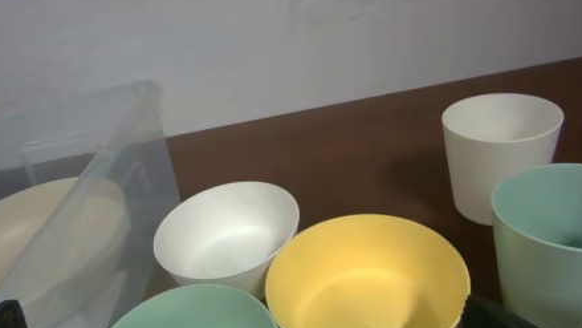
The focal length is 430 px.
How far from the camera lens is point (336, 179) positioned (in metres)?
0.46

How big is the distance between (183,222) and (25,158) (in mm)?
207

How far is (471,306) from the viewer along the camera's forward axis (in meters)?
0.10

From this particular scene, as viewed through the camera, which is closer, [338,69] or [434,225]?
[434,225]

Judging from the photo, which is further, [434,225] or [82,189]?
[434,225]

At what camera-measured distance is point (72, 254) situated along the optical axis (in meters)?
0.25

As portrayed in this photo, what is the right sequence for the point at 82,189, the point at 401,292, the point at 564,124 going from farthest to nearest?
the point at 564,124, the point at 401,292, the point at 82,189

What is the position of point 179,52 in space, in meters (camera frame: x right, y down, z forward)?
(-0.153, -0.153, 0.575)

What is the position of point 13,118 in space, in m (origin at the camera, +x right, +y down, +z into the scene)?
(-0.288, -0.047, 0.413)

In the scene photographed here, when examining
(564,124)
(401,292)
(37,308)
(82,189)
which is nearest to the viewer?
(37,308)

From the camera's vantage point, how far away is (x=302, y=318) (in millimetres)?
305

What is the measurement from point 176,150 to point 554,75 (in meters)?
0.49

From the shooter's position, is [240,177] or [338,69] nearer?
[240,177]

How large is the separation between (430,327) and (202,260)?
0.19 metres

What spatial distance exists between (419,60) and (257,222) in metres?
0.34

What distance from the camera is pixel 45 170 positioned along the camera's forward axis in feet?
1.43

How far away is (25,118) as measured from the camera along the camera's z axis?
412mm

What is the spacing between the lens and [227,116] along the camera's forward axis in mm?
624

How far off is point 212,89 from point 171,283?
32.0cm

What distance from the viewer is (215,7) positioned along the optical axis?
549 mm

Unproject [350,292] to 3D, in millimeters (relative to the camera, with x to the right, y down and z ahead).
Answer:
(42, 93, 320)

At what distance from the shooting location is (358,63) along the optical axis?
1.945 feet

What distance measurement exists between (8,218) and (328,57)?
0.43 meters
